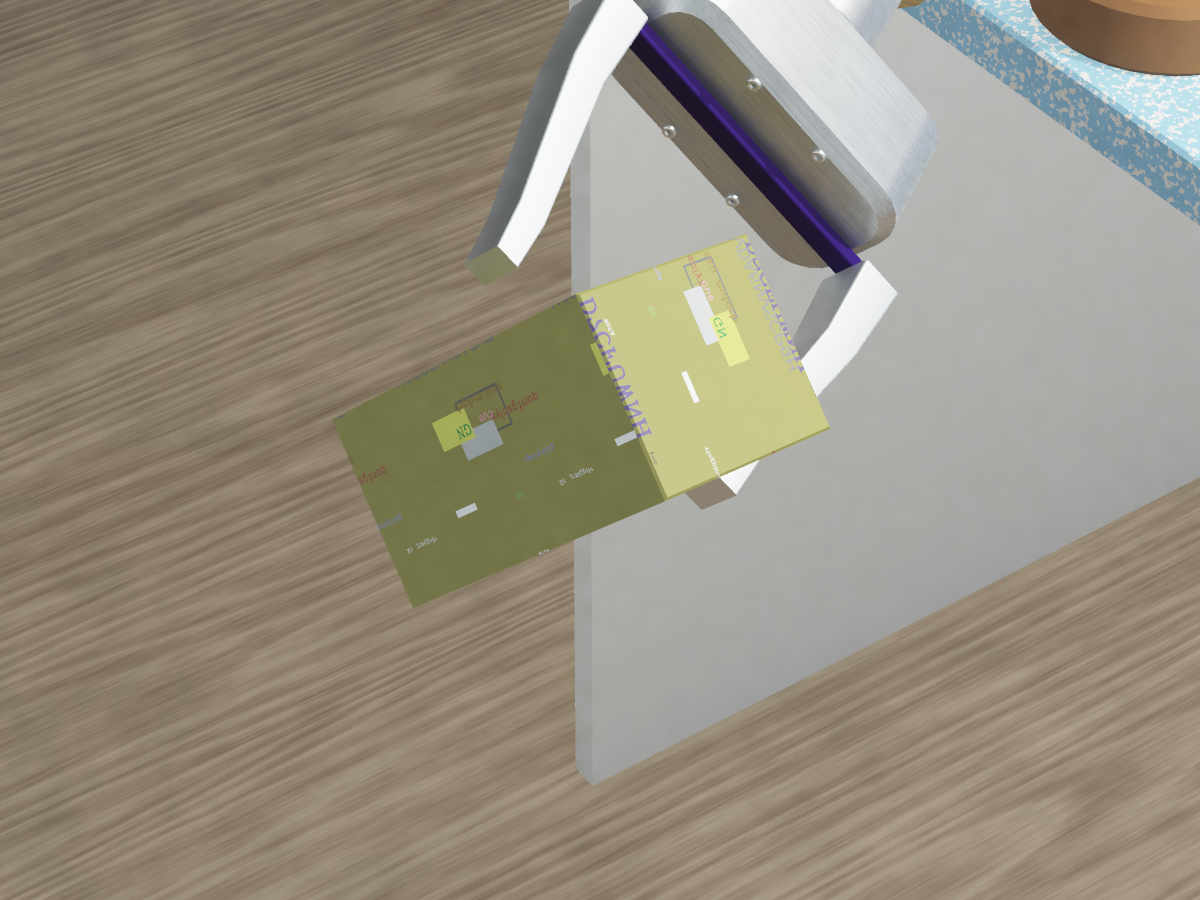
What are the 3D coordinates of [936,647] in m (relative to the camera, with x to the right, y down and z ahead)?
(0.237, 0.139, 2.115)

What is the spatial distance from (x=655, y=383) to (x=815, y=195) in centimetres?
17.9

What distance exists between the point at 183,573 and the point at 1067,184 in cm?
69.5

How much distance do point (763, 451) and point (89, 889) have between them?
3.770 feet

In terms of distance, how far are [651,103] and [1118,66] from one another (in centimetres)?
32.9

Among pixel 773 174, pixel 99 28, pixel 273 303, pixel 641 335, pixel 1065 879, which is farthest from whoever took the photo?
pixel 99 28

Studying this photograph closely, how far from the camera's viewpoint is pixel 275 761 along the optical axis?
2034mm

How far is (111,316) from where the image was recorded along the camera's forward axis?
94.23 inches

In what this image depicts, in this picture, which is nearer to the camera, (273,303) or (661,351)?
(661,351)

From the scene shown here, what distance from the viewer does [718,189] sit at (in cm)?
105.4

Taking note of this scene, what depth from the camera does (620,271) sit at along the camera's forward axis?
1.743m

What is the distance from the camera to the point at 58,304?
2.405m

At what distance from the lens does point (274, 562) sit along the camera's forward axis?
2.180 m

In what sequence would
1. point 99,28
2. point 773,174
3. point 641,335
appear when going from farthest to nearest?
point 99,28 → point 773,174 → point 641,335

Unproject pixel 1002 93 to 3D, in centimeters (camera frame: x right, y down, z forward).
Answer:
(24.8, -22.0, 185.5)

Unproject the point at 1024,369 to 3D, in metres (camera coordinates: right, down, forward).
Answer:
(0.287, -0.054, 2.036)

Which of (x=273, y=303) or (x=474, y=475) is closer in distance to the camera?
(x=474, y=475)

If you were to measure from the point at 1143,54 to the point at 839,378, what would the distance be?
65.6 centimetres

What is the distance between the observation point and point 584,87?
97.6cm

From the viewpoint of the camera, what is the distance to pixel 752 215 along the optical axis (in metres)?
1.056

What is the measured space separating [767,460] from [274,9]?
0.983 m

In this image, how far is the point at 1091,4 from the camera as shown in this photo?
128.0cm

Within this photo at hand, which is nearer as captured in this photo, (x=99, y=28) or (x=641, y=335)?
(x=641, y=335)
